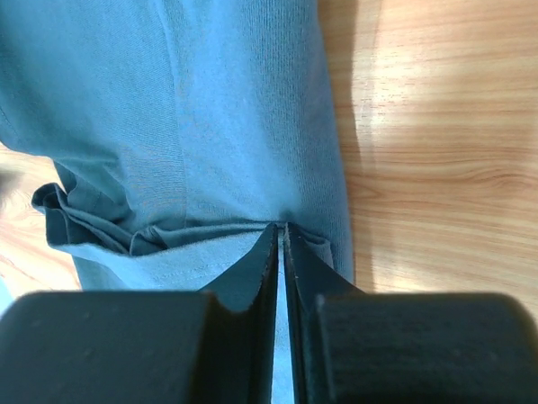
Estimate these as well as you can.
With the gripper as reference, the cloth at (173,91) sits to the left.
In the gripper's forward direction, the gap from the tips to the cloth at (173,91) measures 5cm.
